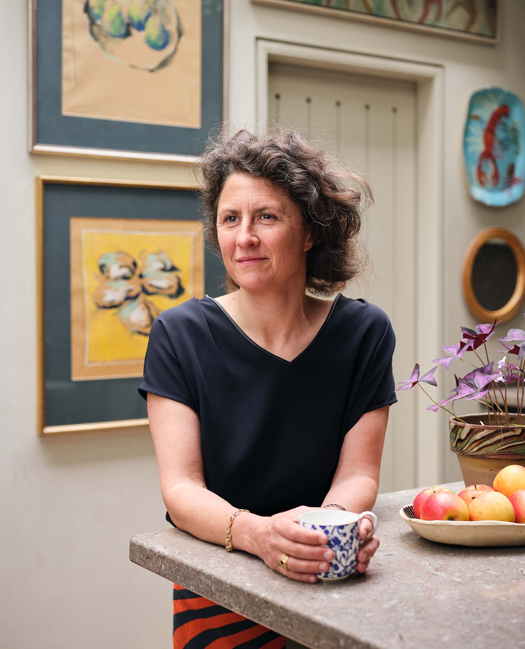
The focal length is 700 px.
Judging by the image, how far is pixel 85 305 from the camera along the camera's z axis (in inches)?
93.7

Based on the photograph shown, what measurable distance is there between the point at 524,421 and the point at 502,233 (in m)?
2.04

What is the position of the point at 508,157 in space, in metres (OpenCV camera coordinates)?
(1.13, -0.77, 3.20)

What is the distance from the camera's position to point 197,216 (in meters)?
2.57

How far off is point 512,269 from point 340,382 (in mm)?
2081

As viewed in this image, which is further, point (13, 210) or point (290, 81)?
point (290, 81)

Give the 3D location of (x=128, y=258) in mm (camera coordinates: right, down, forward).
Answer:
(-471, -231, 2449)

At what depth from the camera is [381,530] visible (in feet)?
4.03

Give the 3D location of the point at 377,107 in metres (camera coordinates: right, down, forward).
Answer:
(0.51, -0.97, 3.11)

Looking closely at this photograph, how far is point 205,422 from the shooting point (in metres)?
1.42

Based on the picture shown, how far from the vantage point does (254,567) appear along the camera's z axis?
3.42 ft

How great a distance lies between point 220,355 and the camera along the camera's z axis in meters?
1.48

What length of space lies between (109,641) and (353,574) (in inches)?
69.1

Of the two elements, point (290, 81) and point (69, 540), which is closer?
point (69, 540)

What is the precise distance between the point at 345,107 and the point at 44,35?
4.33ft

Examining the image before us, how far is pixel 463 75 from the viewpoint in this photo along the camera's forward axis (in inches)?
124

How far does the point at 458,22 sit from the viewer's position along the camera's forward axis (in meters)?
3.09

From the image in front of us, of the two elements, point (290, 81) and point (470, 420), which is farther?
point (290, 81)

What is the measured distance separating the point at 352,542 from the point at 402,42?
8.38ft

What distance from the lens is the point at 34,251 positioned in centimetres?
231

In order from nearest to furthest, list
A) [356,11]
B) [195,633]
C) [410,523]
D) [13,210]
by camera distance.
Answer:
1. [410,523]
2. [195,633]
3. [13,210]
4. [356,11]

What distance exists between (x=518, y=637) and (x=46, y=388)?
6.03ft

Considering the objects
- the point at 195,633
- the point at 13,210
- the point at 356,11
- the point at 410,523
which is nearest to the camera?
the point at 410,523
